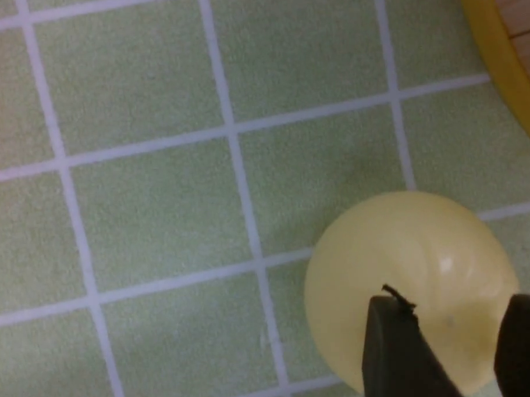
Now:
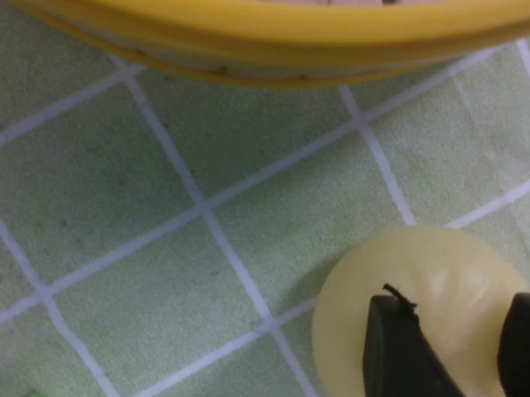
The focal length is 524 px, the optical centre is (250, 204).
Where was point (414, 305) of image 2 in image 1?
on the gripper
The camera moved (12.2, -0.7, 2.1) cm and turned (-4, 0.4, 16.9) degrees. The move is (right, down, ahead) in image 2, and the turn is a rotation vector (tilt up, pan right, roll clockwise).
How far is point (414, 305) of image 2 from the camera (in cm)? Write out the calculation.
Same point in image 1: it moves with the camera, so can't triangulate
Depth ≈ 10.9 cm
